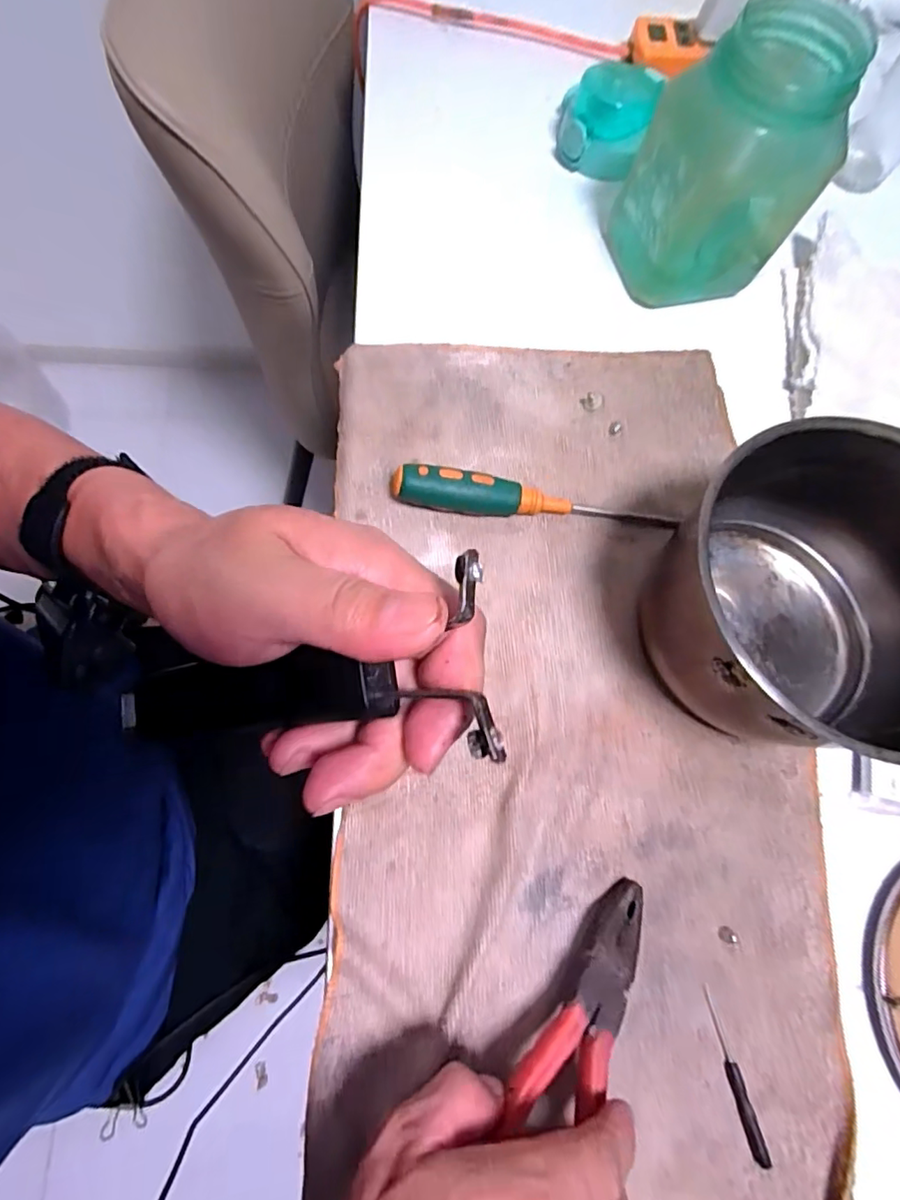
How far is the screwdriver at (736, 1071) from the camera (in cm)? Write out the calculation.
Edges: (704, 985), (765, 1170)
Actual size across the view ≈ 10.6 cm
Apparent size = √((765 − 704)² + (1170 − 985)²) = 195 px
Focal length ≈ 550 px
Depth = focal length × actual size ÷ apparent size = 550 × 10.6 ÷ 195 = 29.9 cm
